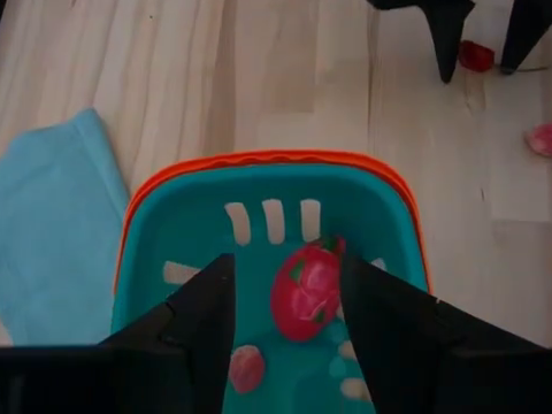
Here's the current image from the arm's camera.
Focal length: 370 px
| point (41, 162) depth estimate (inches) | 12.8 |
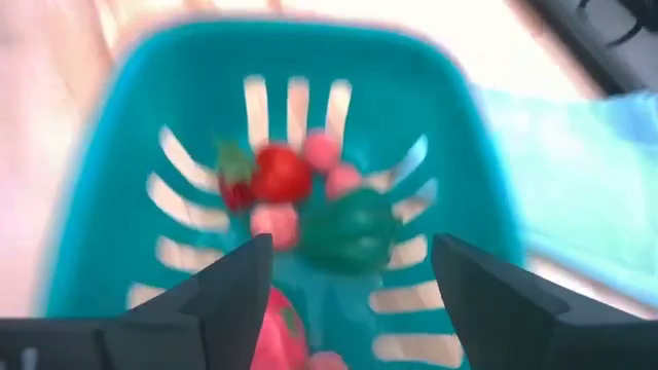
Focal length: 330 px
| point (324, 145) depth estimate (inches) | 8.7 |
